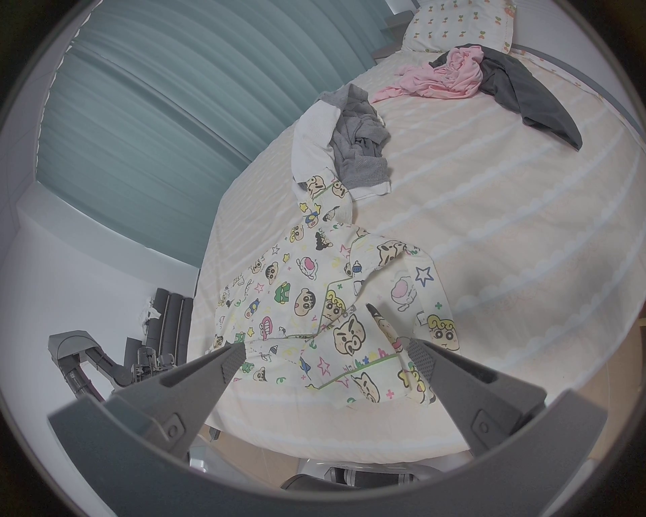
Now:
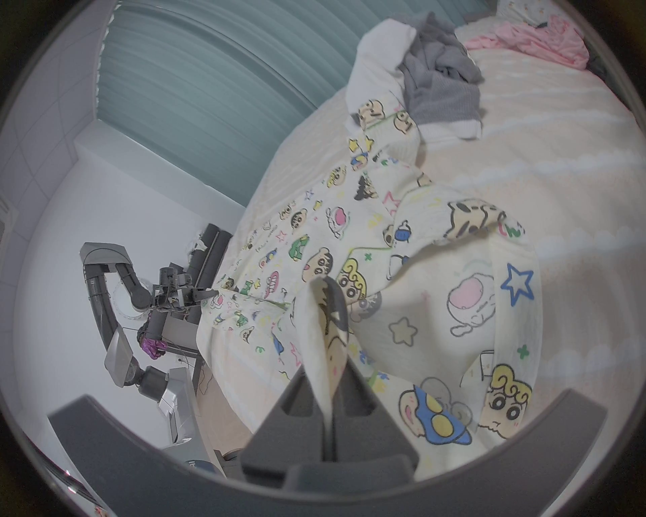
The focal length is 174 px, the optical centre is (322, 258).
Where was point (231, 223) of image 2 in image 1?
[179, 284]
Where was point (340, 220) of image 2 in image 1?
[310, 266]
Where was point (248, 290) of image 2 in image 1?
[241, 340]
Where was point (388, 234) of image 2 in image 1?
[347, 270]
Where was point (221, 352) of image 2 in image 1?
[232, 405]
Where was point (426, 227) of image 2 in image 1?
[368, 262]
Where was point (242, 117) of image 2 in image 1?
[179, 175]
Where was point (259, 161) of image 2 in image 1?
[199, 216]
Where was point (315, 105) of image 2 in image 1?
[246, 157]
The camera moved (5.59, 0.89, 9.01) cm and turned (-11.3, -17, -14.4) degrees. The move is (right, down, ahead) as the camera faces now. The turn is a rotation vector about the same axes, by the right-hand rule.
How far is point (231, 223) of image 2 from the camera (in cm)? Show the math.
Match in image 1: (179, 284)
Lens distortion: too large to triangulate
Estimated depth ≈ 210.5 cm
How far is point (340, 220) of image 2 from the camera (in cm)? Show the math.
Match in image 1: (310, 266)
Lens distortion: small
With the camera's turn undone = (310, 266) rotated by (11.3, 17, 14.4) degrees = (365, 235)
Disparity in x = 365 - 340 = 25 px
Pixels from centre = 365 - 322 = 43 px
Depth = (focal length × move right - pixels from centre × move ahead) / disparity = (174 × 5.59 - 43 × 9.01) / 25 = (972.66 - 387.43) / 25 = 585.23 / 25 = 23.4 cm
